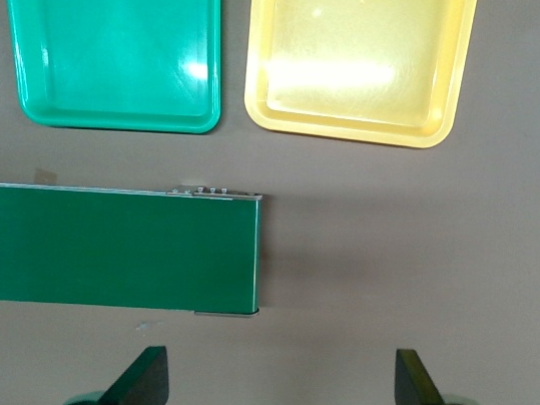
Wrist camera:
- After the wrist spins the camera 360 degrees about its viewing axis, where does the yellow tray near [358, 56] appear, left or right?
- right
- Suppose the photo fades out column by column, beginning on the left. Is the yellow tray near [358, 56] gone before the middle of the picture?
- no
